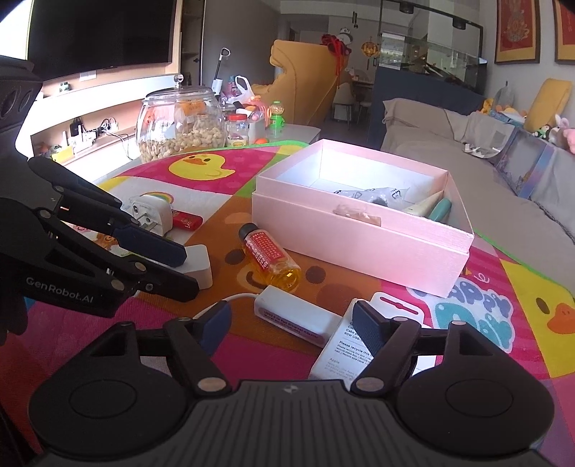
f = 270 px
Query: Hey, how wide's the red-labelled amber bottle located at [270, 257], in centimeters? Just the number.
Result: 2.6
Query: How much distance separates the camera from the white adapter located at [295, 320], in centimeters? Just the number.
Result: 17.0
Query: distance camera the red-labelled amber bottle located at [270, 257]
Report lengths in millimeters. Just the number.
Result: 206
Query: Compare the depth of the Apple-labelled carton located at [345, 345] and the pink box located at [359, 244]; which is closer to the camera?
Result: Apple-labelled carton
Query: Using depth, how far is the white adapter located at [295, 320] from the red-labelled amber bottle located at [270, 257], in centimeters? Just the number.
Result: 5.7
